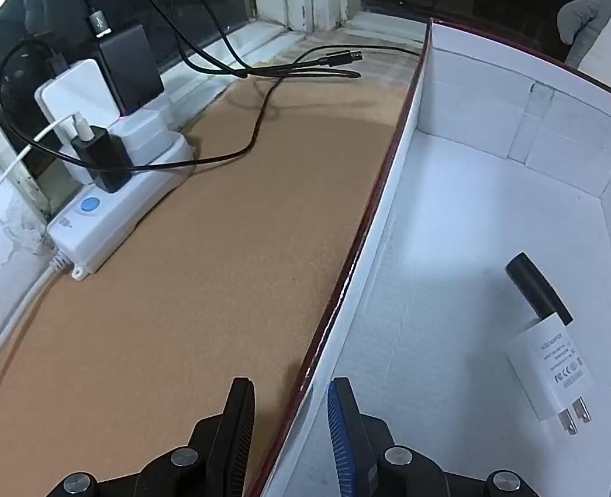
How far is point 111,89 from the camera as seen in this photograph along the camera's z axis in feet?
0.688

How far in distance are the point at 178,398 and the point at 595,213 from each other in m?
0.337

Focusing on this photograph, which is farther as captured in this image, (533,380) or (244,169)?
(244,169)

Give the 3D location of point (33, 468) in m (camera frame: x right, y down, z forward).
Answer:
(-0.159, 0.121, 0.135)

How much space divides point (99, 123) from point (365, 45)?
0.341 meters

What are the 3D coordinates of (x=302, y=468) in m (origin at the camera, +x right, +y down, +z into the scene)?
(-0.001, 0.098, 0.142)

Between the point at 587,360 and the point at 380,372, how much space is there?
13.5 cm

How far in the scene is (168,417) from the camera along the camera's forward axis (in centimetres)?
15.9

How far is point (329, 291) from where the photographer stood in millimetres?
200

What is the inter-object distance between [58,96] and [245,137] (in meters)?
0.154

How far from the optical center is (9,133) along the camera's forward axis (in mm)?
202

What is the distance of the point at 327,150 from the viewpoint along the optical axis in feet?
0.902

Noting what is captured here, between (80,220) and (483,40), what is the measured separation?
29.8cm

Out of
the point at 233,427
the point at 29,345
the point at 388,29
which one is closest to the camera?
the point at 233,427

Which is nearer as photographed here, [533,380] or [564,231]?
[533,380]

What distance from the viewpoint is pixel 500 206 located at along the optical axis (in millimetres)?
233

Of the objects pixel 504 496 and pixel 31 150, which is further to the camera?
pixel 31 150

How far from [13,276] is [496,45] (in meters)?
0.370

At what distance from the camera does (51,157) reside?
0.245 m

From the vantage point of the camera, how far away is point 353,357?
173 millimetres

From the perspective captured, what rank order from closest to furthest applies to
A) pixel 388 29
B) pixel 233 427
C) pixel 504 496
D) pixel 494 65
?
pixel 504 496 → pixel 233 427 → pixel 494 65 → pixel 388 29

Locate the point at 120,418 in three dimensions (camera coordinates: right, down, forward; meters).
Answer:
(-0.099, 0.087, 0.157)

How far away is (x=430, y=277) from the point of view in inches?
7.85
